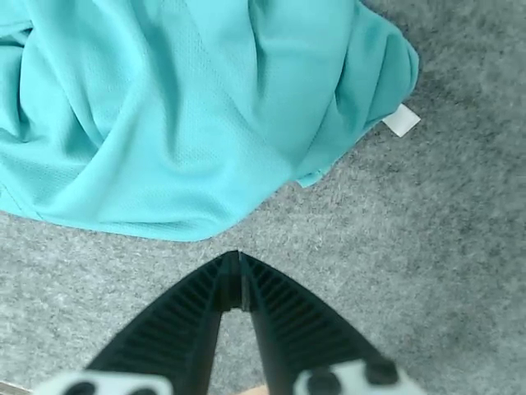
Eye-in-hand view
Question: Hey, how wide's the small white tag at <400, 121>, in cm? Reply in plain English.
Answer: Width-wise, the small white tag at <400, 121> comes in at 1.3 centimeters.

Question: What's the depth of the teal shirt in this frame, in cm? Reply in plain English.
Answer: The z-distance from the camera to the teal shirt is 15.8 centimeters.

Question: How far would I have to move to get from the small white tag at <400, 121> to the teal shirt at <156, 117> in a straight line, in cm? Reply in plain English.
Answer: The small white tag at <400, 121> and the teal shirt at <156, 117> sit about 11.3 centimeters from each other.

